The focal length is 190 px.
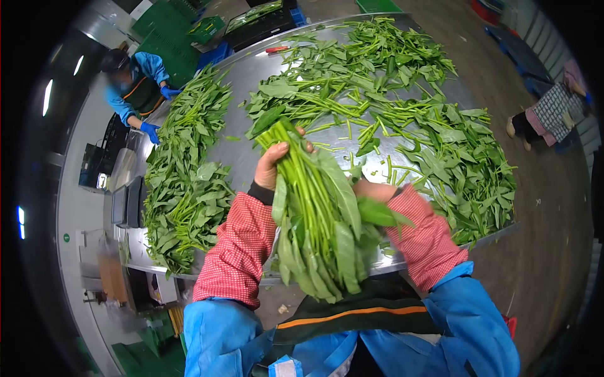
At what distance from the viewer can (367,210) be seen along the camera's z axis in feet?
0.943

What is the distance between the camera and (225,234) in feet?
0.958

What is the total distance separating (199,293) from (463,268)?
441 millimetres

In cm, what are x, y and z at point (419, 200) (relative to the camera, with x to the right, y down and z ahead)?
(18.7, 0.9, 30.6)

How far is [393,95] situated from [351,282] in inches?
22.64

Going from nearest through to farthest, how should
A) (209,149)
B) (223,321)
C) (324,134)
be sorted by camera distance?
(223,321) → (324,134) → (209,149)

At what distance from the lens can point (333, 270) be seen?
337 millimetres

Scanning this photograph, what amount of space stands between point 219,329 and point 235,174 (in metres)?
0.568

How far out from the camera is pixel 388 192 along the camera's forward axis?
33.5 centimetres

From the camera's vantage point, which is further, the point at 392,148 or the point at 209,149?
the point at 209,149

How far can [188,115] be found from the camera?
2.469 ft

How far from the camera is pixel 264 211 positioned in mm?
303

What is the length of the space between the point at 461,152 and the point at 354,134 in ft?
1.090

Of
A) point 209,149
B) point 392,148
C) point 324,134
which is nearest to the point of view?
point 392,148

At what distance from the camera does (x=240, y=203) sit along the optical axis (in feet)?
1.006

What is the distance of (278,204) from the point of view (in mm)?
272

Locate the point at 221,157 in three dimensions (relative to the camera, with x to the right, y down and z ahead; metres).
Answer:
(-0.373, -0.154, 0.699)

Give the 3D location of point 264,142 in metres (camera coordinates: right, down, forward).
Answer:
(-0.078, -0.085, 0.290)

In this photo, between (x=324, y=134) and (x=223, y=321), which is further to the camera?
(x=324, y=134)

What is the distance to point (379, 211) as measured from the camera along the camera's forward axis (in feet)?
0.929

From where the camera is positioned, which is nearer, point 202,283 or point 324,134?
point 202,283

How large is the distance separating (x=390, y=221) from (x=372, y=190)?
0.075m

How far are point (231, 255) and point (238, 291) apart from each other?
6.0 cm
